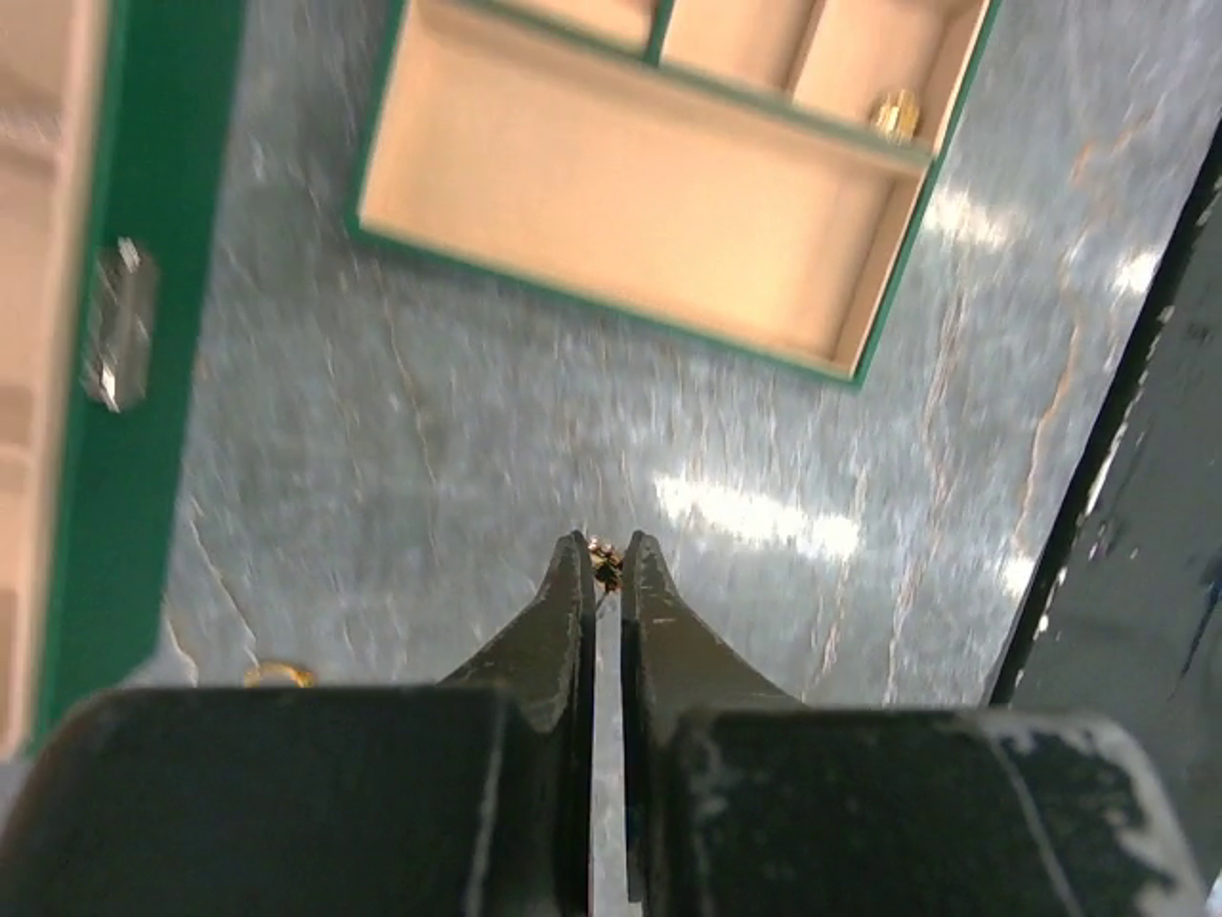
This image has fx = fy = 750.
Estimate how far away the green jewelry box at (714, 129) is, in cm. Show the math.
Actual size ≈ 15.3 cm
Edges: (389, 32), (929, 193)
Apparent size = √((929 - 389)² + (193 - 32)²) = 563 px
Distance from the camera = focal length × actual size / apparent size = 750 × 15.3 / 563 = 20.4 cm
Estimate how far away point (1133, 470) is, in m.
0.260
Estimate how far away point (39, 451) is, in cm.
16.8
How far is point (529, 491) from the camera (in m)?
0.245
